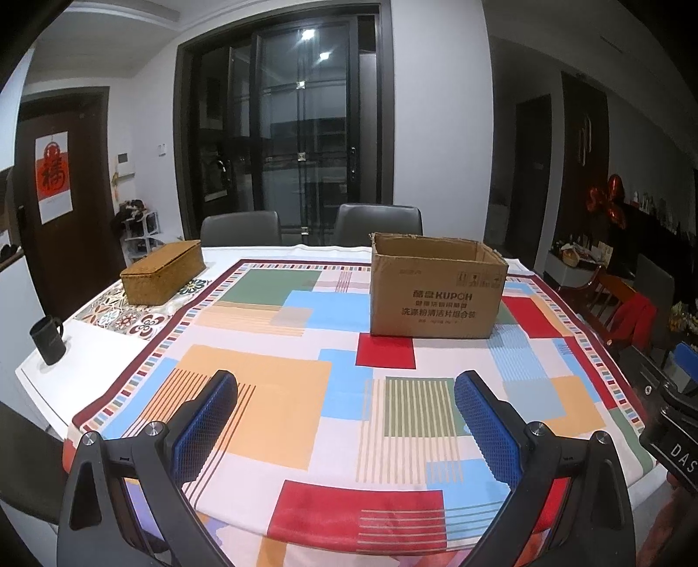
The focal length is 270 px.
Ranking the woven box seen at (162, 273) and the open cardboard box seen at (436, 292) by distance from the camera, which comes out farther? The woven box
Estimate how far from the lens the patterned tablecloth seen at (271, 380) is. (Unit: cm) 37.9 centimeters
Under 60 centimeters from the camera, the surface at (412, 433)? Yes
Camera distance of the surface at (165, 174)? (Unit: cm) 156.8 centimeters
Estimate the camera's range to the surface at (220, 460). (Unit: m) 0.252 meters
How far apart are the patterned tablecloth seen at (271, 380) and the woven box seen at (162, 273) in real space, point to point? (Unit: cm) 44.1 centimeters
